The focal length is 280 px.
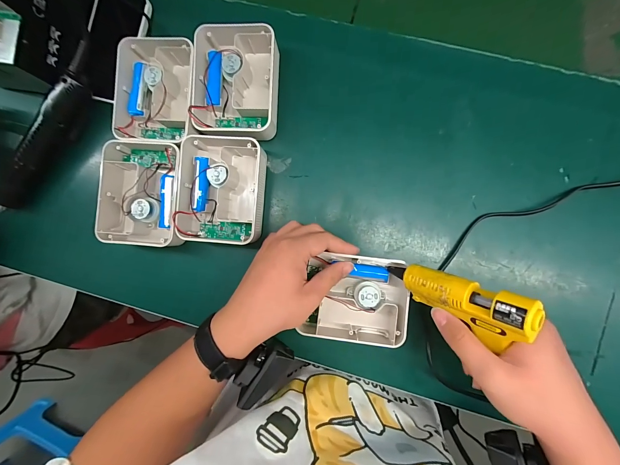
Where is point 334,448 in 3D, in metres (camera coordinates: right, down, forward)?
(0.023, 0.205, 0.267)

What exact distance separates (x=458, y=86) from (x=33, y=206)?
59.6 cm

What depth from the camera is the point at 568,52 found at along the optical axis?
355 millimetres

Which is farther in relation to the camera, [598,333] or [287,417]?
[598,333]

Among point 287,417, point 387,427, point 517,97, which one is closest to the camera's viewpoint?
point 287,417

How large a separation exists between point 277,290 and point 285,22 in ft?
1.130

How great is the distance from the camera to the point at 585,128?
0.346 meters

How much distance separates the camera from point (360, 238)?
1.195 feet

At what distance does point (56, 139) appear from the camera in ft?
1.209

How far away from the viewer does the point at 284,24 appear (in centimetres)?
36.9

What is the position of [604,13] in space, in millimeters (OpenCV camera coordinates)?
(377, -281, 360)

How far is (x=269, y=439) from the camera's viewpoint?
0.836 ft

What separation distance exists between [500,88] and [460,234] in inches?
7.34

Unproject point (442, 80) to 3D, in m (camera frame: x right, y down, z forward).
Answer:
(0.167, -0.192, 0.355)

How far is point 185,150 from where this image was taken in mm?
343

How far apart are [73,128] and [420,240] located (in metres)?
0.479

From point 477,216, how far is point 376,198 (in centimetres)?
12.7

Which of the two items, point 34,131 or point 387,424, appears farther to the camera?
point 34,131

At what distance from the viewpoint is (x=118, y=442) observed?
28.5cm

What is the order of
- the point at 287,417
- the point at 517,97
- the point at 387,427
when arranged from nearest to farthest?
the point at 287,417
the point at 387,427
the point at 517,97

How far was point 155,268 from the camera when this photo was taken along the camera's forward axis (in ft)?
1.290

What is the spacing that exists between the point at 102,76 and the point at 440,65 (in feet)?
1.454
